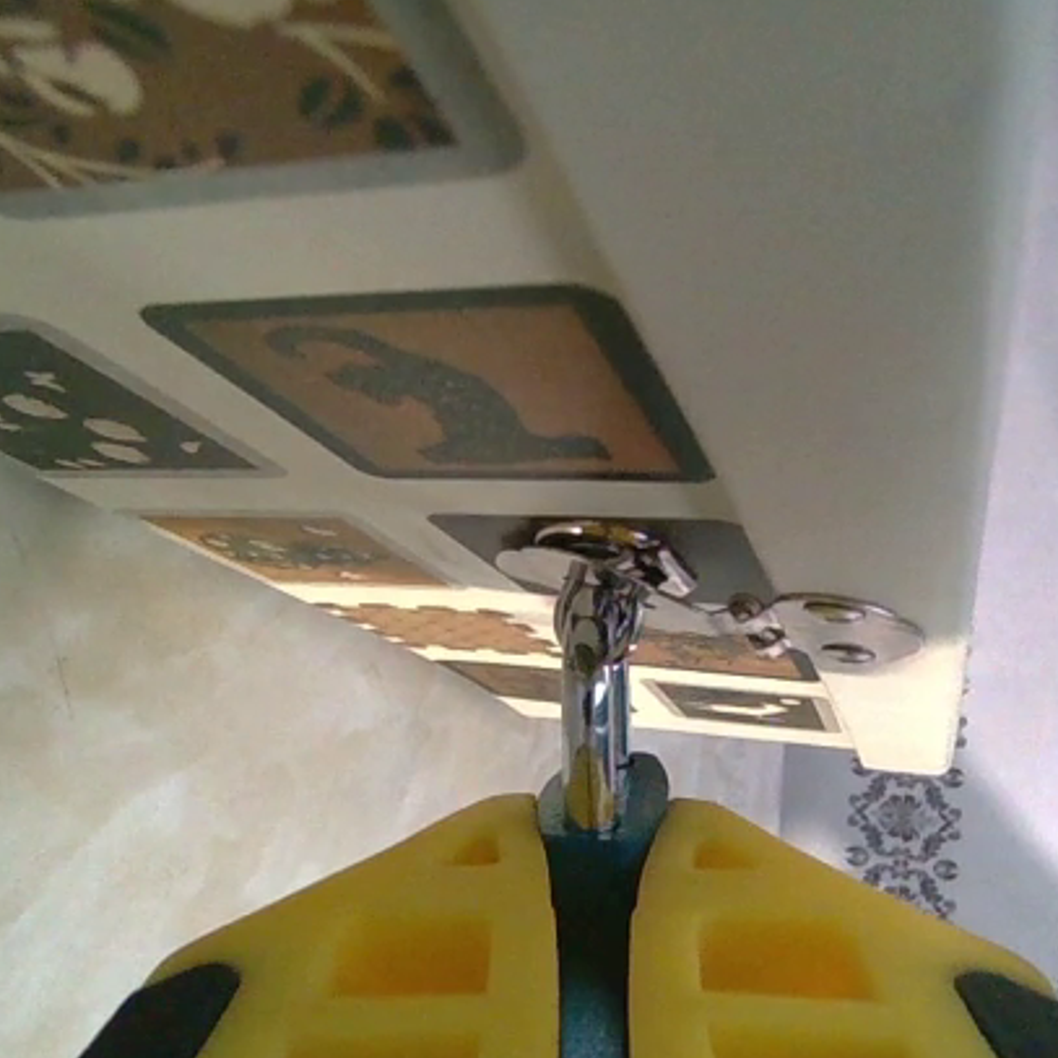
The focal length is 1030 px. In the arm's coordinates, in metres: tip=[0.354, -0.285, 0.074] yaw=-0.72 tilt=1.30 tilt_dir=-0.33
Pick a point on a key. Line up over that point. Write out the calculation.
Key: at (596, 729)
Spot straight below the gripper: (92, 787)
Error right in the image ≈ -0.007 m (measured parallel to the ground, though from here the point appears right of the landing spot)
Error up in the image ≈ 0.014 m
Image right, in the arm's axes = (cos(yaw), sin(yaw)) = (cos(-0.72), sin(-0.72)) = (0.752, -0.659)
Image up, in the arm's axes = (-sin(yaw), cos(yaw)) = (0.659, 0.752)
Move = error right × image right + error up × image up = -0.007 × (0.752, -0.659) + 0.014 × (0.659, 0.752) = (0.004, 0.015) m
New position = tip + move = (0.354, -0.285) + (0.004, 0.015) = (0.358, -0.270) m
Length of the move = √(0.004² + 0.015²) = 0.016 m
Lined up before moving (within 0.02 m)? 0.016 < 0.02, so yes
